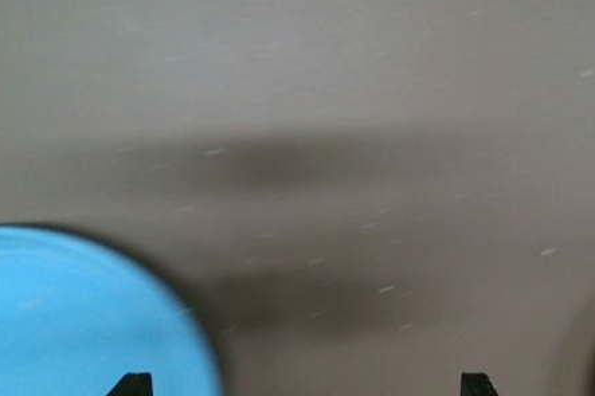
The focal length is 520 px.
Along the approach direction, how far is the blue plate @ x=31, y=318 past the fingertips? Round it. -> 10 cm.
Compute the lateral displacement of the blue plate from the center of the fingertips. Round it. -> Left 15 cm.
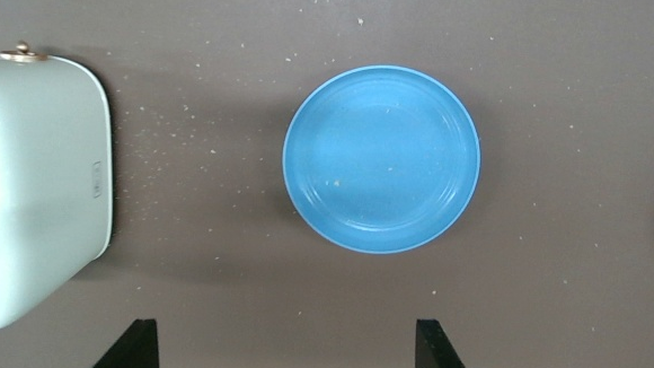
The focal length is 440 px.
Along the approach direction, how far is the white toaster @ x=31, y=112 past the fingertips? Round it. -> 19 cm.
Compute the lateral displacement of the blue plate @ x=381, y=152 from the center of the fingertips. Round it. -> Right 8 cm.
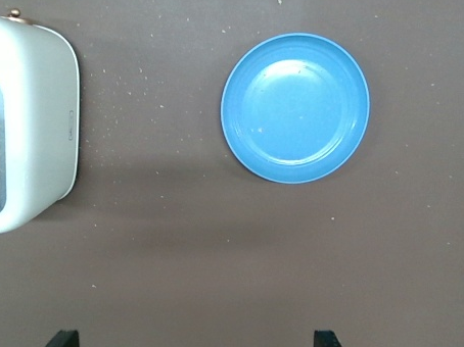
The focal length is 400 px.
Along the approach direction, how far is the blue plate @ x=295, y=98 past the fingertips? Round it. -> 39 cm.
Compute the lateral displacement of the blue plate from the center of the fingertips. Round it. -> Right 11 cm.
